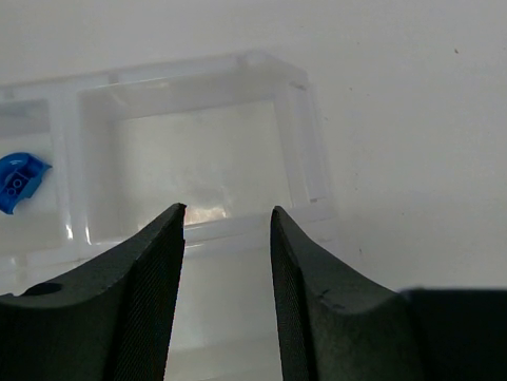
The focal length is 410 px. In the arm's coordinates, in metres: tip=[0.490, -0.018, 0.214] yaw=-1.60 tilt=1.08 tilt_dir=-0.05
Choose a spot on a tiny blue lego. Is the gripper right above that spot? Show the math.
Tiny blue lego: at (15, 176)
Spot straight below the gripper: (227, 226)
Gap right in the picture ≈ -0.169 m
Gap up in the picture ≈ 0.040 m
Picture right, in the arm's axes = (cos(yaw), sin(yaw)) = (cos(-1.60), sin(-1.60)) = (-0.029, -1.000)
Picture up, in the arm's axes = (-sin(yaw), cos(yaw)) = (1.000, -0.029)
Move = gap right × picture right + gap up × picture up = -0.169 × (-0.029, -1.000) + 0.040 × (1.000, -0.029) = (0.045, 0.168) m
Goal = tip + move = (0.490, -0.018) + (0.045, 0.168) = (0.535, 0.150) m
Length of the move = √(0.045² + 0.168²) = 0.174 m
Lined up (within 0.02 m)? 0.174 ≥ 0.02, so no
